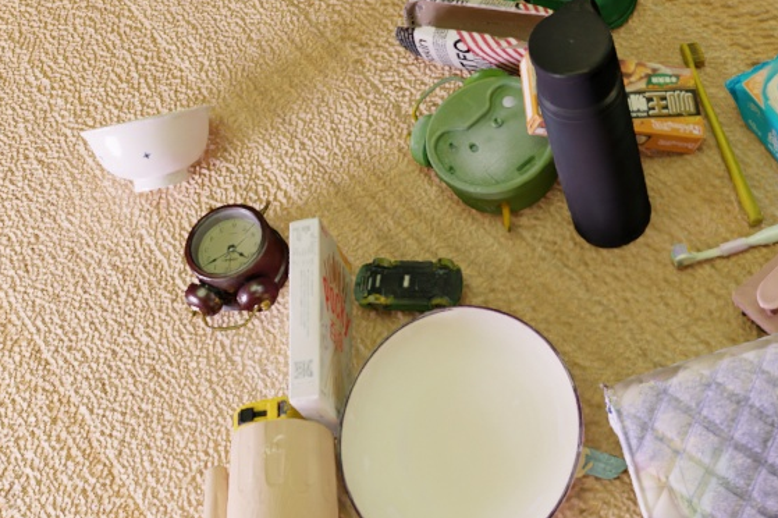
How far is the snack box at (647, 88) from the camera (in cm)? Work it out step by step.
Edges: (523, 108), (703, 114)
True size ≈ 15.1 cm
Size in pixels = √((703 - 523)² + (114 - 108)²) = 180 px
Focal length ≈ 1280 px
Distance = focal length × true size / size in pixels = 1280 × 15.1 / 180 = 107.4 cm
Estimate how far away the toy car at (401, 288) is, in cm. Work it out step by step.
Edges: (354, 284), (463, 286)
True size ≈ 9.0 cm
Size in pixels = √((463 - 354)² + (286 - 284)²) = 109 px
Distance = focal length × true size / size in pixels = 1280 × 9.0 / 109 = 105.7 cm
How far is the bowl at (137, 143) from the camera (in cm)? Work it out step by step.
Edges: (80, 135), (209, 109)
True size ≈ 11.9 cm
Size in pixels = √((209 - 80)² + (135 - 109)²) = 132 px
Distance = focal length × true size / size in pixels = 1280 × 11.9 / 132 = 115.4 cm
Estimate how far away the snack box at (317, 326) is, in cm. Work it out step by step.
Edges: (321, 222), (320, 423)
True size ≈ 16.0 cm
Size in pixels = √((321 - 320)² + (423 - 222)²) = 201 px
Distance = focal length × true size / size in pixels = 1280 × 16.0 / 201 = 101.9 cm
